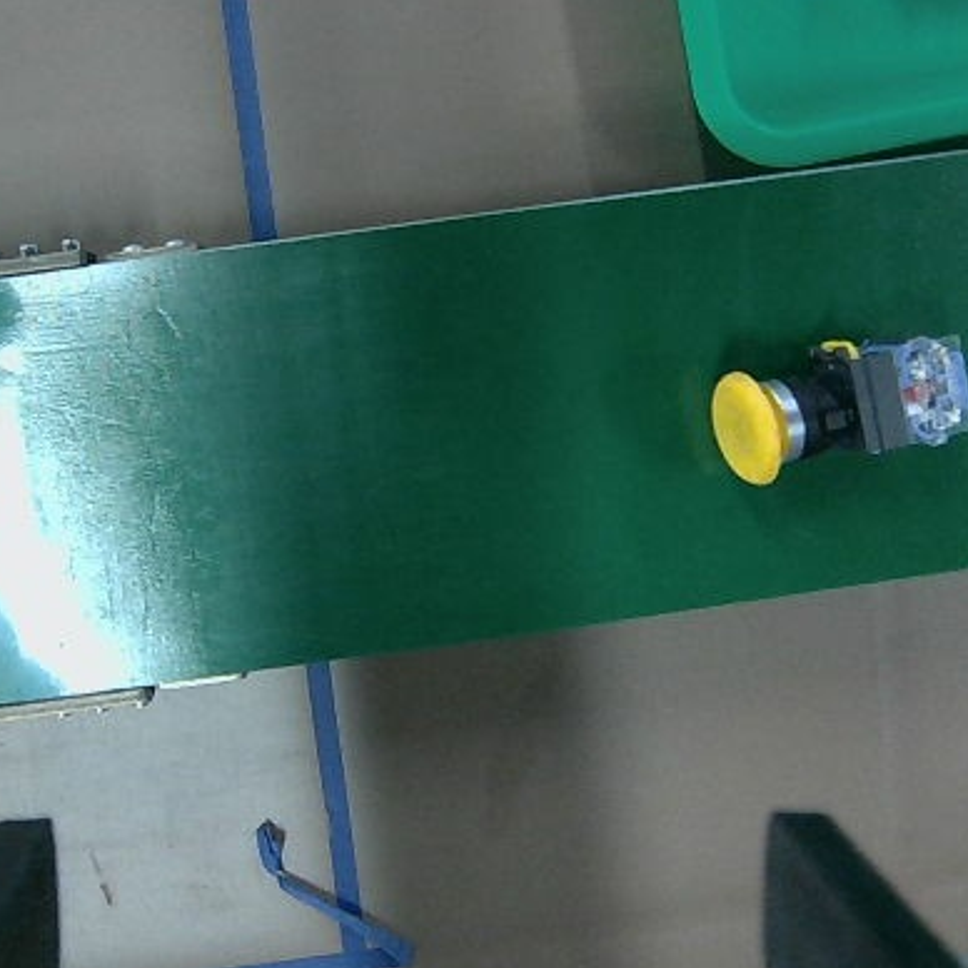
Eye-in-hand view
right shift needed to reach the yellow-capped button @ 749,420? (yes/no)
yes

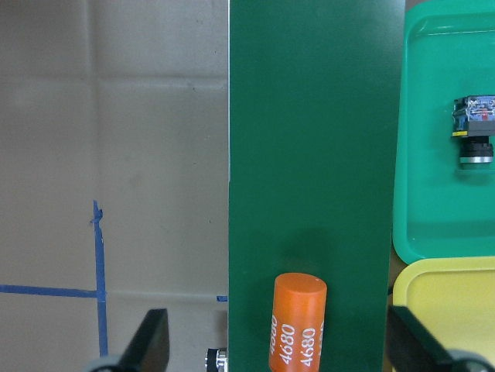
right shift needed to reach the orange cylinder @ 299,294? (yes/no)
yes

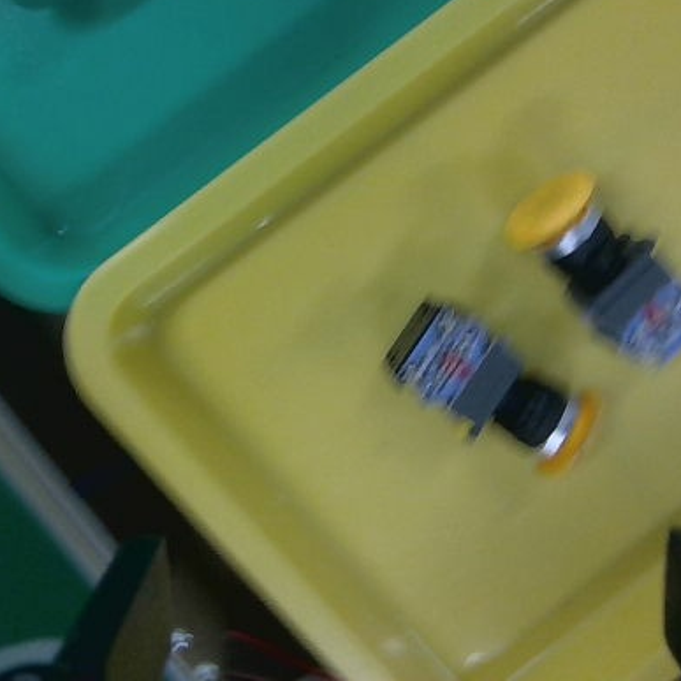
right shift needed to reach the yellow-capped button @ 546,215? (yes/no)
yes

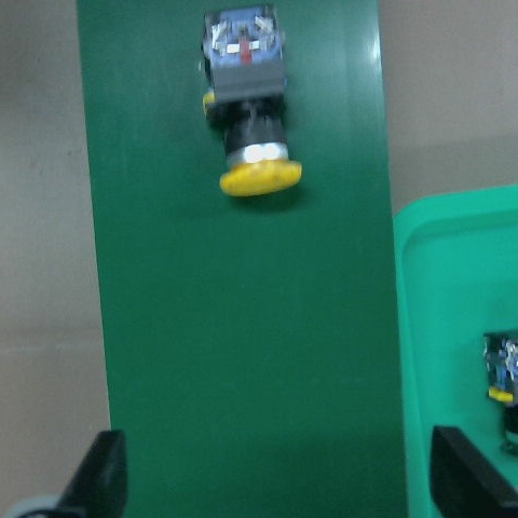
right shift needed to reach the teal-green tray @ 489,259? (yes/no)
yes

